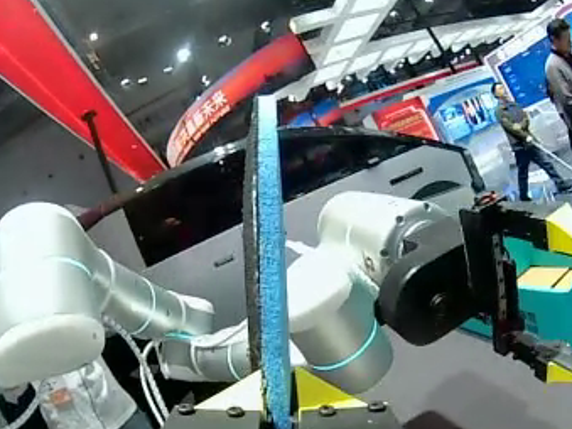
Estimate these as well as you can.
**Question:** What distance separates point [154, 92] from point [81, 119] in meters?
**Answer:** 1.48 m

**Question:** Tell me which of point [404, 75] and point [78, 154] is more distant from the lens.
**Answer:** point [404, 75]

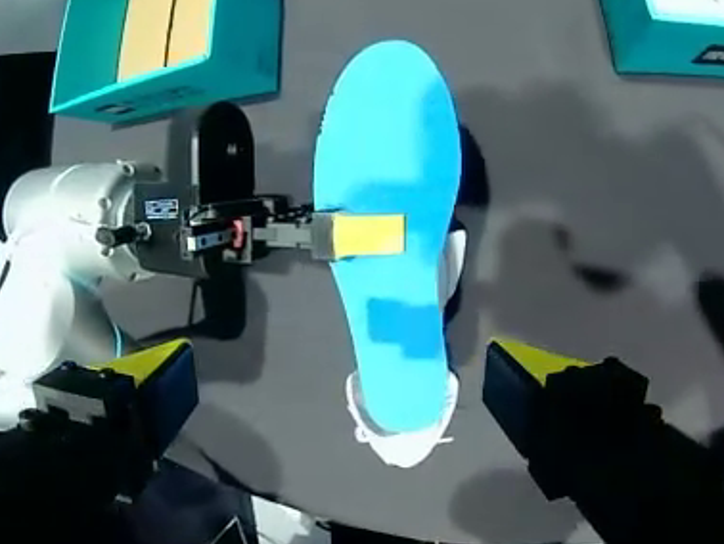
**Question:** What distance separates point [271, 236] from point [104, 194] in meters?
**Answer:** 0.13 m

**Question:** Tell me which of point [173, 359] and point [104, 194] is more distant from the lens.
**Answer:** point [104, 194]

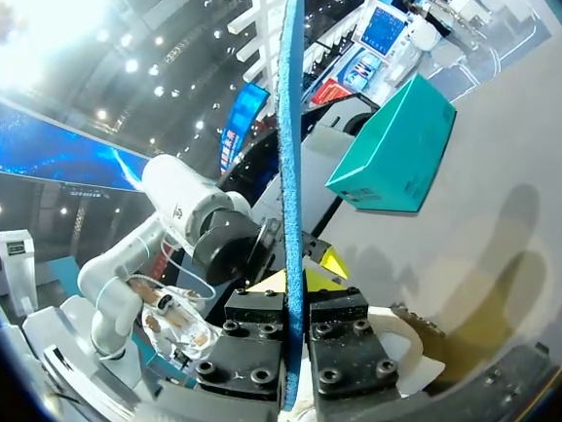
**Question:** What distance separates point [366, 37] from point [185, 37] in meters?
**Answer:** 5.52 m

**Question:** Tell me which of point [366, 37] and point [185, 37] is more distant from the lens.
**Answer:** point [366, 37]

